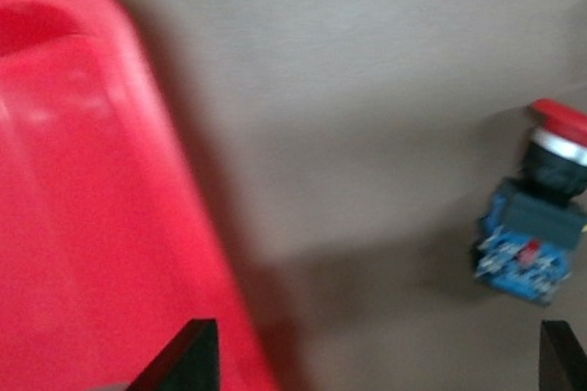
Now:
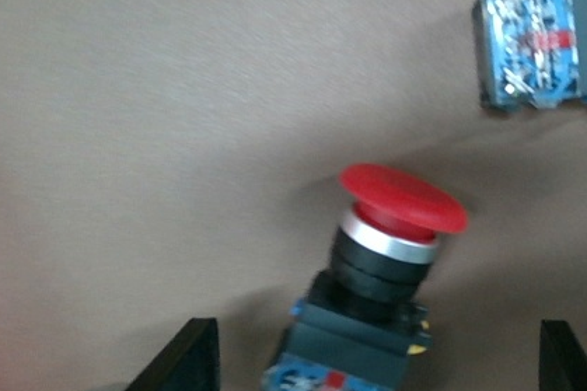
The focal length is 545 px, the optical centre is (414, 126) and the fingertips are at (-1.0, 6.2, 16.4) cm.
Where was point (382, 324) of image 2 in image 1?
[565, 209]
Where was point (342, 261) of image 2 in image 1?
[538, 164]
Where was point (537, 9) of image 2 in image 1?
out of view
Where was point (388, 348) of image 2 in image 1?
[571, 224]
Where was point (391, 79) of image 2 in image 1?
[554, 36]
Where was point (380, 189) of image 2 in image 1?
[565, 113]
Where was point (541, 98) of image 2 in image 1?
out of view
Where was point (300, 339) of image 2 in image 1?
[511, 216]
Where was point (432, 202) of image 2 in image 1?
out of view
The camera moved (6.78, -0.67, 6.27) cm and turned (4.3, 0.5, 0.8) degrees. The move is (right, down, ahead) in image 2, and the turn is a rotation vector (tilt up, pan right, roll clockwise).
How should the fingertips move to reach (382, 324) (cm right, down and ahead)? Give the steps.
Match in image 1: (565, 209)
Lens distortion: small
Corrected for the turn = (565, 209) rotated by (-4.3, -0.5, -0.8) degrees = (563, 249)
Parallax in x = 563 - 382 = 181 px
Pixels from centre = 563 - 414 = 149 px
Depth = (focal length · move right - pixels from centre · move ahead) / parallax = (545 · 6.78 - 149 · 6.27) / 181 = (3695.1 - 934.23) / 181 = 2760.87 / 181 = 15.3 cm
Right of the camera = (x - centre x) · depth / focal length = (382 - 414) · 15.3 / 545 = -0.9 cm
Down from the camera = (y - centre y) · depth / focal length = (324 - 126) · 15.3 / 545 = 5.6 cm
From the fingertips = (right, down, depth) - fingertips = (-0.9, 5.6, 15.3) - (-1.0, 6.2, 16.4) = (0.1, -0.6, -1.1) cm
Between the fingers? yes
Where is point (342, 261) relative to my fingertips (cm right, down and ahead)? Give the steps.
Match in image 1: (538, 164)
Lens distortion: small
Corrected for the turn = (538, 164) rotated by (-4.3, -0.5, -0.8) degrees = (535, 204)
Parallax in x = 535 - 342 = 193 px
Pixels from centre = 535 - 414 = 121 px
Depth = (focal length · move right - pixels from centre · move ahead) / parallax = (545 · 6.78 - 121 · 6.27) / 193 = (3695.1 - 758.67) / 193 = 2936.43 / 193 = 15.2 cm
Right of the camera = (x - centre x) · depth / focal length = (342 - 414) · 15.2 / 545 = -2.0 cm
Down from the camera = (y - centre y) · depth / focal length = (261 - 126) · 15.2 / 545 = 3.8 cm
From the fingertips = (right, down, depth) - fingertips = (-2.0, 3.8, 15.2) - (-1.0, 6.2, 16.4) = (-1.0, -2.4, -1.2) cm
Between the fingers? no
